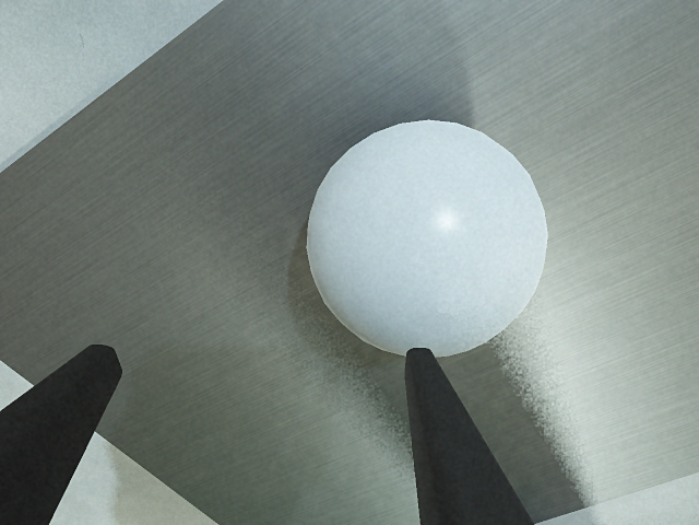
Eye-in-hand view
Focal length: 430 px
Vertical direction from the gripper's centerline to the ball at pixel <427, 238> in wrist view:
Up.
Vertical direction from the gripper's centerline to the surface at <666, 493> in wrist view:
Down.
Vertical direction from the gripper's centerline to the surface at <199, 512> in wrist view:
Down.
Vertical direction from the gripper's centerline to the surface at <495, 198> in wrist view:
Up.
